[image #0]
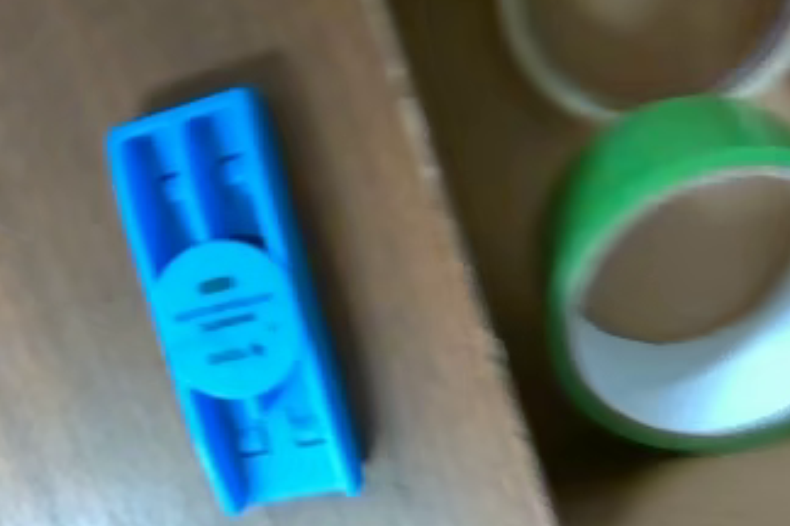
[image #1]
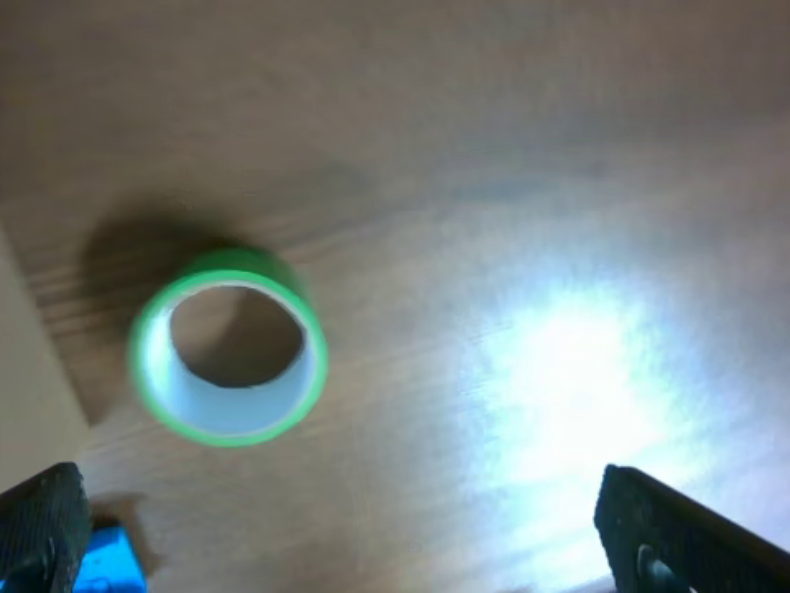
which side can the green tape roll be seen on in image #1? left
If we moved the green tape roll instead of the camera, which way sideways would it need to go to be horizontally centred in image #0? left
